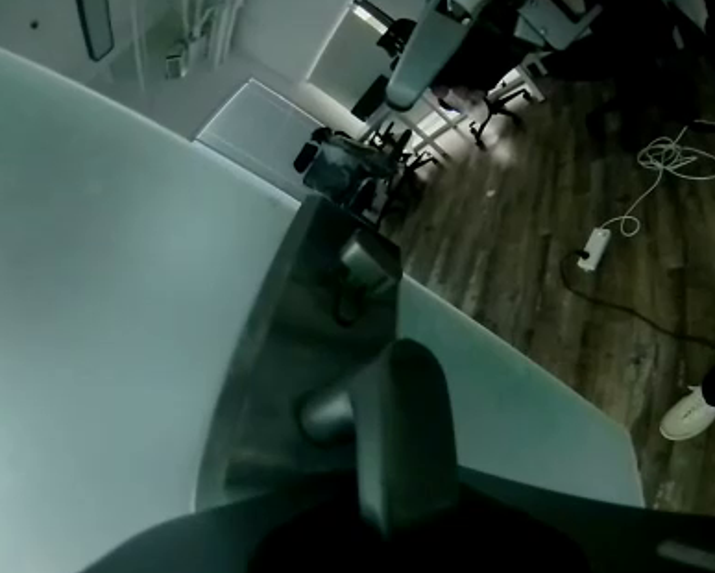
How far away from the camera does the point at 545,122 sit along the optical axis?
1.55 m

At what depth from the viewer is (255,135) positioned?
10.364 ft

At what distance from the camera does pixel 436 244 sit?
1981 millimetres

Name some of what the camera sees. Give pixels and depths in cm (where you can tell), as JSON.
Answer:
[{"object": "wooden floor", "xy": [614, 289], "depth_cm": 76.1}, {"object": "grey handle lever", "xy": [405, 426]}]

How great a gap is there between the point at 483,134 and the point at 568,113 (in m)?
0.87

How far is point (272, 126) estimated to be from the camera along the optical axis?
325.1 cm

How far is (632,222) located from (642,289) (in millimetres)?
321

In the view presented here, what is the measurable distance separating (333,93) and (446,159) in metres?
2.01

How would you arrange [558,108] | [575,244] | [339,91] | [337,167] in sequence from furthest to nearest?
[339,91] > [337,167] > [558,108] > [575,244]

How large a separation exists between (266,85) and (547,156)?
11.244ft

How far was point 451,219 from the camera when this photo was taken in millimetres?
1972

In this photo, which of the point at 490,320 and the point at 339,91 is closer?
the point at 490,320

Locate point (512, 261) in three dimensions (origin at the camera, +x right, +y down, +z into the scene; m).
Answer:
(0.777, -0.145, 1.275)

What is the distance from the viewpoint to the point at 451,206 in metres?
2.06

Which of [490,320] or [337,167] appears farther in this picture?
[337,167]

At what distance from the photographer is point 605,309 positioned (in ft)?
2.50

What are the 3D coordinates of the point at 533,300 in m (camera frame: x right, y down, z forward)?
(0.765, 0.044, 1.067)

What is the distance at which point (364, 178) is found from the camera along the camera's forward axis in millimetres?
2856
